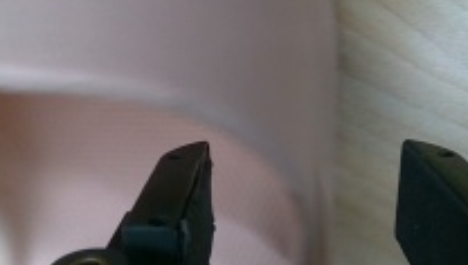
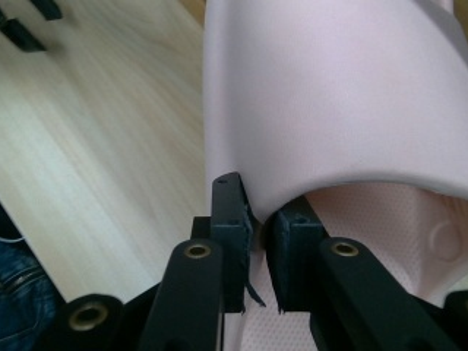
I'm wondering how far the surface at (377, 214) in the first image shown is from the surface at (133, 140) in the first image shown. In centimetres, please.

Approximately 8.2 cm.

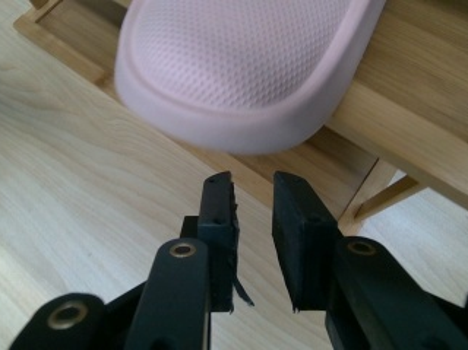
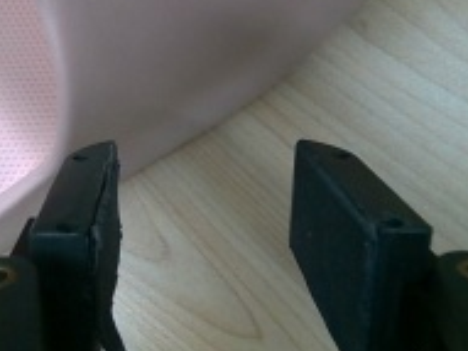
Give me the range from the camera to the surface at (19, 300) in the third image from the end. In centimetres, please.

Roughly 32.0 cm.

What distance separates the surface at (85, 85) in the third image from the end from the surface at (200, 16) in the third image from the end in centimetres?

My estimate is 15.8 cm.

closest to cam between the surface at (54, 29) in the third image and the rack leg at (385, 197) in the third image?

Going with the rack leg at (385, 197) in the third image.

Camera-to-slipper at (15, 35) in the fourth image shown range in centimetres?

Approximately 15.5 cm.

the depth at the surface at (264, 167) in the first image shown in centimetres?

The depth is 15.4 cm.

